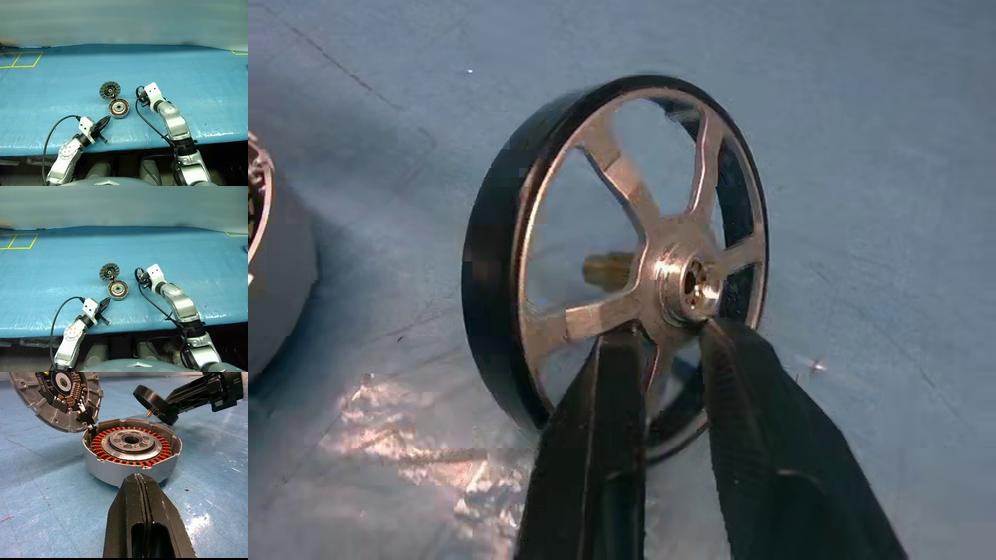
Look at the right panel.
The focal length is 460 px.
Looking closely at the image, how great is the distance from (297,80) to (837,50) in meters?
0.26

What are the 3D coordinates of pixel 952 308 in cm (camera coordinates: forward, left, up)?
(17.3, -12.8, -1.1)

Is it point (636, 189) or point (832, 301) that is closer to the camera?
point (636, 189)

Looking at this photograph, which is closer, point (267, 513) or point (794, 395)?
point (794, 395)

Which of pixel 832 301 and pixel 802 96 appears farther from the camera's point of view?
pixel 802 96

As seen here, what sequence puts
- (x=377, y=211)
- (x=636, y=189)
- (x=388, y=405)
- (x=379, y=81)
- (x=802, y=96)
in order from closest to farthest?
1. (x=636, y=189)
2. (x=388, y=405)
3. (x=377, y=211)
4. (x=379, y=81)
5. (x=802, y=96)

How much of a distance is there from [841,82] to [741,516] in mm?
234

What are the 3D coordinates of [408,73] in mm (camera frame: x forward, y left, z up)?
(186, 84, 84)

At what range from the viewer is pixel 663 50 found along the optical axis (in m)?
0.22

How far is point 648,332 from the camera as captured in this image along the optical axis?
97 millimetres

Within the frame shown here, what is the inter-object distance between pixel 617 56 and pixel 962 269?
172mm

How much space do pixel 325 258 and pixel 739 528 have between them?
0.459 ft

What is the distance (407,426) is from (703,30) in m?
0.22

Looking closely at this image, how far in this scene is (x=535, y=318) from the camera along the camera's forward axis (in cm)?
8.3

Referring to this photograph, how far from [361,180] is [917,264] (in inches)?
8.31

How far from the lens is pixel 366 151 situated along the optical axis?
165mm

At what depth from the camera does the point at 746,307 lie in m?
0.13

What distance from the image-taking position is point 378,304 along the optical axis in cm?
13.9

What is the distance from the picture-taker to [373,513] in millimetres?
114

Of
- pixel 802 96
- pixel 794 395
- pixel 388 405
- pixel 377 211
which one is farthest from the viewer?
pixel 802 96

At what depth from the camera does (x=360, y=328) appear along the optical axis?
13.5cm

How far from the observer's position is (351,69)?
0.599 feet

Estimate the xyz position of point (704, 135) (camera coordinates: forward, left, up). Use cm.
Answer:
(10.5, -2.0, 3.3)
